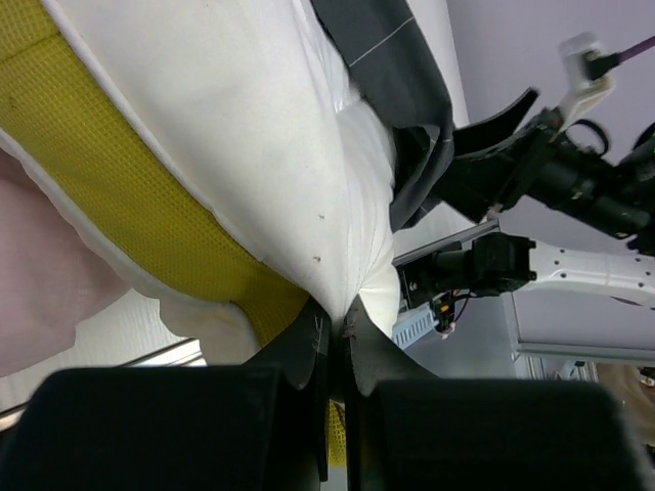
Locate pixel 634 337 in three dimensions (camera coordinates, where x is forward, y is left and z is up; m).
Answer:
(0.747, -0.569, -0.172)

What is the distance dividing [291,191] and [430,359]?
0.558 m

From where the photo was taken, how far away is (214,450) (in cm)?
3.0

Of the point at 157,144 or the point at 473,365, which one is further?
the point at 473,365

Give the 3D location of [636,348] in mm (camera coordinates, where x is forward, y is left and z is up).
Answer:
(747, -574, -193)

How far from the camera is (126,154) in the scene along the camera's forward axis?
12.5 cm

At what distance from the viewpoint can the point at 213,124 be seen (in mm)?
132

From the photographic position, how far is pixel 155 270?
143 millimetres

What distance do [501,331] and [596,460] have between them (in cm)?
89.7

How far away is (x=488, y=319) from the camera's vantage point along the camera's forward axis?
802mm

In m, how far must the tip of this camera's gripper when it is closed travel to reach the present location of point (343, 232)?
0.024

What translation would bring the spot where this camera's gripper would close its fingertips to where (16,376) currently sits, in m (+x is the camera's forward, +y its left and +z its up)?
(0.116, 0.213, -0.069)

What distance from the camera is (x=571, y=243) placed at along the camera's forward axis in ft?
2.597

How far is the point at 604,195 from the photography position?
1.134 ft

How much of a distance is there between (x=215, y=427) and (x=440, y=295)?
26.07 inches

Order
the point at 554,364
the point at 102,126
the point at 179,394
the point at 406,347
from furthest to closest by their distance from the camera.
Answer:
the point at 554,364
the point at 406,347
the point at 102,126
the point at 179,394

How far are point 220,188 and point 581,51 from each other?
318 millimetres

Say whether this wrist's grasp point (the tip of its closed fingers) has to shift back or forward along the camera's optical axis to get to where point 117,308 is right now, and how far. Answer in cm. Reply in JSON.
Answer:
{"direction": "forward", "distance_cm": 16.6}

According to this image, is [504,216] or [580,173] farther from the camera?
[504,216]

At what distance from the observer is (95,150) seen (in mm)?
123

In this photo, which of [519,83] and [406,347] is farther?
[519,83]

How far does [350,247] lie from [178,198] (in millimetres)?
63

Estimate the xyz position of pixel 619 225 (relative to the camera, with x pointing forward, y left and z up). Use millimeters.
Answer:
(352, -256, 18)

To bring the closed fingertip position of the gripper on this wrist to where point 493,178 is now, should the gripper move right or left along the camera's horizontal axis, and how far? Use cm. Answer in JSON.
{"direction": "right", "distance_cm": 13.8}

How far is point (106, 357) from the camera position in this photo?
0.306 metres

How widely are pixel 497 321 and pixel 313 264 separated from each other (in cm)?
79.8

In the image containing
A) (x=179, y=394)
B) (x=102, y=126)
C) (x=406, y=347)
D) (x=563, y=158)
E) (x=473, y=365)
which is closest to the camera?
(x=179, y=394)
